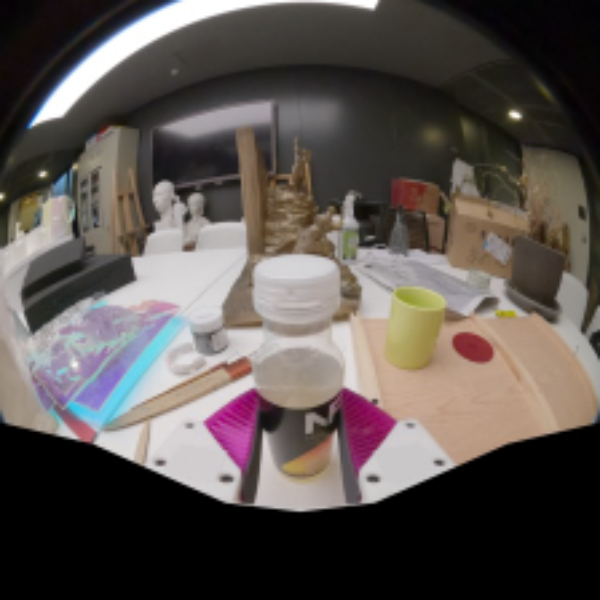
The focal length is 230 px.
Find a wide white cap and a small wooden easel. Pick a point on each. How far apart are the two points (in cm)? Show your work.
Wide white cap: at (293, 287), depth ~ 8.3 cm
Small wooden easel: at (129, 226), depth ~ 200.1 cm
Gap in the image plane ~ 209.0 cm
Depth gap = 200.1 - 8.3 = 191.8 cm
Total distance = sqrt(gap in the image plane**2 + depth gap**2) = sqrt(209.0**2 + 191.8**2) = 283.7 cm
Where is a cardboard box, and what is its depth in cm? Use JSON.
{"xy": [472, 220], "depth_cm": 65.9}
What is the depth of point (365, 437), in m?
0.088
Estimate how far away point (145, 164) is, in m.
2.045
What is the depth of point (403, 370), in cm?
29.1
